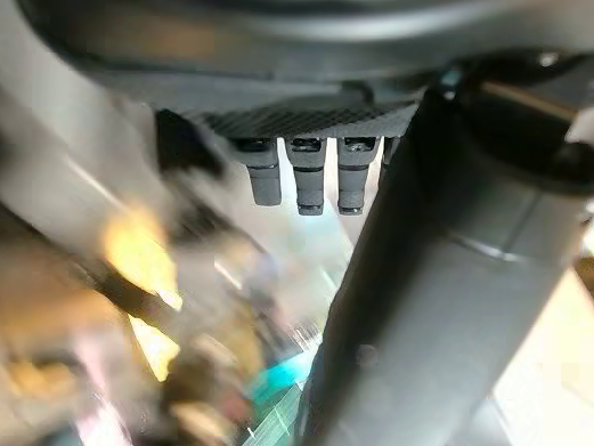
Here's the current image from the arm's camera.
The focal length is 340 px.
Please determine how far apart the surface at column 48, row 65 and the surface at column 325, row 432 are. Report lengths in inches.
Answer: 12.8 inches
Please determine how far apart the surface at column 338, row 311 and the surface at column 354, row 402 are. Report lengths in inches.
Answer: 0.8 inches
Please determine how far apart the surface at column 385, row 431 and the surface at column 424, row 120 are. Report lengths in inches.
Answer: 2.5 inches
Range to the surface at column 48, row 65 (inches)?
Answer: 11.4 inches
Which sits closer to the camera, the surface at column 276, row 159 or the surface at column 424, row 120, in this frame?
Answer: the surface at column 424, row 120
